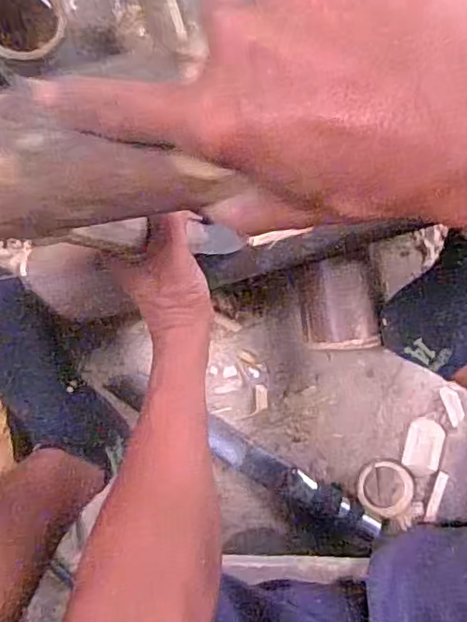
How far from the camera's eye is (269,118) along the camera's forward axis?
185mm

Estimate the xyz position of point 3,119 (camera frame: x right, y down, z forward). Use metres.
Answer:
(-0.103, -0.085, 0.262)

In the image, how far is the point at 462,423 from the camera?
2.215 feet

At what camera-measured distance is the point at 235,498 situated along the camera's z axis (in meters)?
0.64

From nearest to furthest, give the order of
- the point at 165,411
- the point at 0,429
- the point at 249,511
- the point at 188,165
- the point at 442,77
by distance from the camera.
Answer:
1. the point at 442,77
2. the point at 188,165
3. the point at 165,411
4. the point at 0,429
5. the point at 249,511

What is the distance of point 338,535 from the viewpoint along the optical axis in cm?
62.1

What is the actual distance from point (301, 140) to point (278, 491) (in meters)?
0.52

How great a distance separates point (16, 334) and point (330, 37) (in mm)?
416

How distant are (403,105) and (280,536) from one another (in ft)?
1.82

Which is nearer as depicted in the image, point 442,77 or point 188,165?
point 442,77

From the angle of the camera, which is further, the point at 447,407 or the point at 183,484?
the point at 447,407

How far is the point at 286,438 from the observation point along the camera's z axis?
0.64 m

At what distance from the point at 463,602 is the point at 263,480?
0.25m

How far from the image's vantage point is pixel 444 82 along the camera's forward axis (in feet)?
0.55

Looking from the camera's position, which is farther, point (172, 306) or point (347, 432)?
point (347, 432)

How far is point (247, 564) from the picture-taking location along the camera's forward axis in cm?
53.4

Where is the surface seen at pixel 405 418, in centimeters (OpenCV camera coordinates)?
(19.8, 12.4, 65.9)

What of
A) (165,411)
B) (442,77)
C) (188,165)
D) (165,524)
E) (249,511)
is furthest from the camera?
(249,511)

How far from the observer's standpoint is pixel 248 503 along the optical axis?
2.090ft

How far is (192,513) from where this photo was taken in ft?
1.21

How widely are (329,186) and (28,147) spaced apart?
140 millimetres

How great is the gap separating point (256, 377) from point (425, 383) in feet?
0.66

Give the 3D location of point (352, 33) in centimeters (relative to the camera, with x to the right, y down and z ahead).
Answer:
(3.6, -8.3, 17.6)
